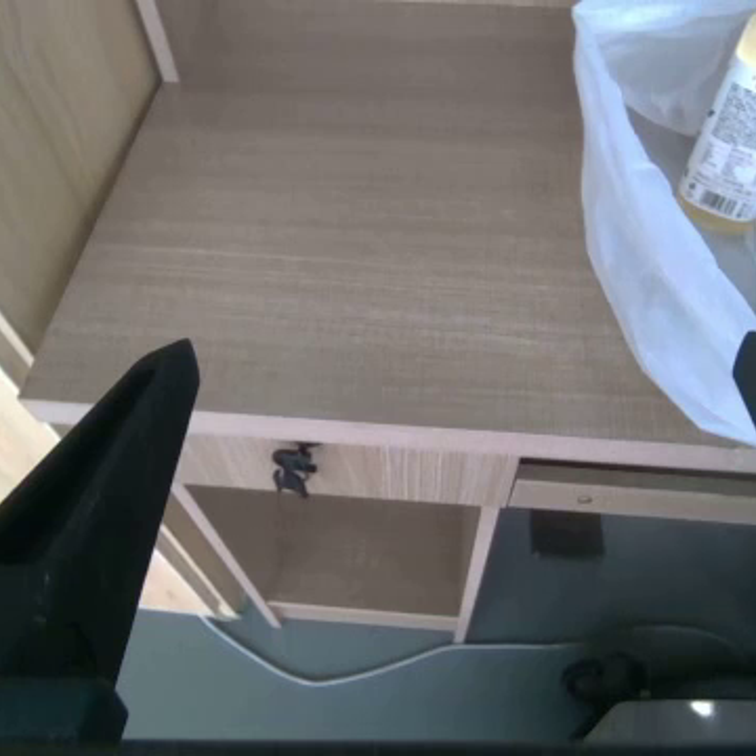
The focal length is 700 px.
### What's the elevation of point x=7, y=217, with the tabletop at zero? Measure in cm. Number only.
5.4

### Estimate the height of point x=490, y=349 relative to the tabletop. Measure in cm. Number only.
0.0

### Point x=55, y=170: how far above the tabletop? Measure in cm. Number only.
4.3

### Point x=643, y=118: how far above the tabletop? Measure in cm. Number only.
1.5

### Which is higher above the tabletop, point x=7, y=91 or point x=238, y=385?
point x=7, y=91

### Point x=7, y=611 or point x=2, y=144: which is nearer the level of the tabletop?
point x=2, y=144

